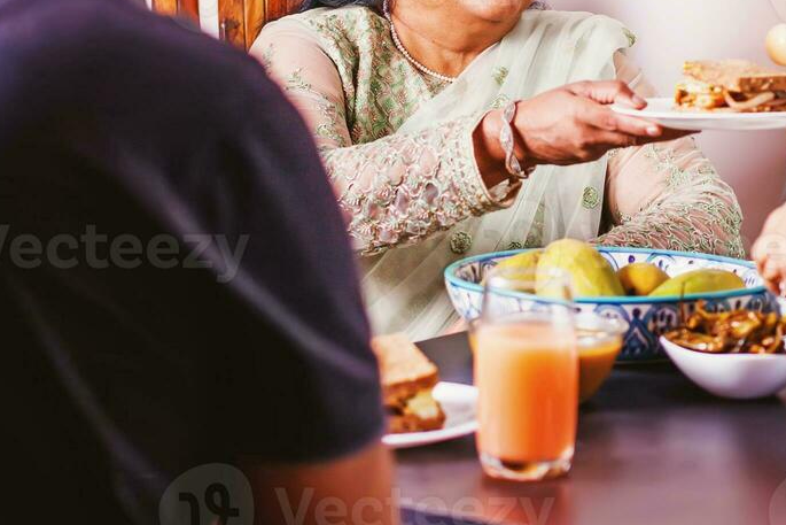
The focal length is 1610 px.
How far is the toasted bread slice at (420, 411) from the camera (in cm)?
141.1
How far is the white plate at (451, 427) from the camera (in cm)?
146.0
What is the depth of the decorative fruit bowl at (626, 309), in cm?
164.4
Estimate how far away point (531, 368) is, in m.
1.324
